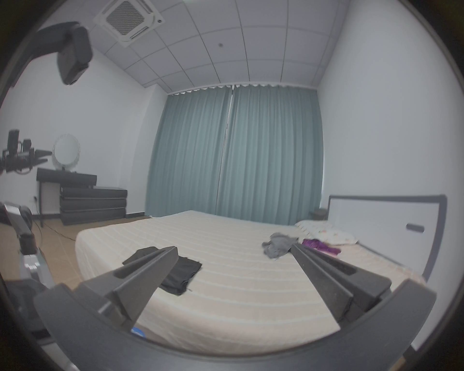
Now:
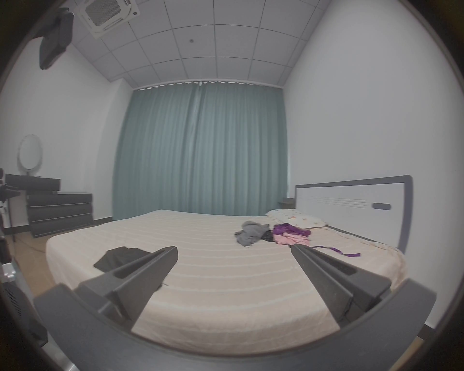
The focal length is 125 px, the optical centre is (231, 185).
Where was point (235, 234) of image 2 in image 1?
[263, 244]
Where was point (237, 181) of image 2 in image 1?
[268, 187]
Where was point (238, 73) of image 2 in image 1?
[270, 76]
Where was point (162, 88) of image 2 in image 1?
[195, 92]
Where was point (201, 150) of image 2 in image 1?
[233, 154]
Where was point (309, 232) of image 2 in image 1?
[338, 250]
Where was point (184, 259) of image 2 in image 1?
[210, 265]
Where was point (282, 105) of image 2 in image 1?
[317, 108]
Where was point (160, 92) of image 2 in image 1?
[193, 97]
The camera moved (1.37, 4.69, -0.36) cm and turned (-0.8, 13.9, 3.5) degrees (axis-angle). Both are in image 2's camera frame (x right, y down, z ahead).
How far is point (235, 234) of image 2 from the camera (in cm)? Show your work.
In image 1: (263, 244)
Lens distortion: small
With the camera's turn undone = (263, 244) rotated by (0.8, -13.9, -3.5) degrees = (235, 239)
Disparity in y = 239 − 234 = 5 px, too small to triangulate
Depth by eye ≈ 88.5 cm
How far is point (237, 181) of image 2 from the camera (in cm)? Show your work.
In image 1: (268, 187)
Lens distortion: small
With the camera's turn undone = (268, 187) rotated by (0.8, -13.9, -3.5) degrees = (237, 184)
Disparity in y = 184 − 181 = 3 px, too small to triangulate
Depth by eye ≈ 199.2 cm
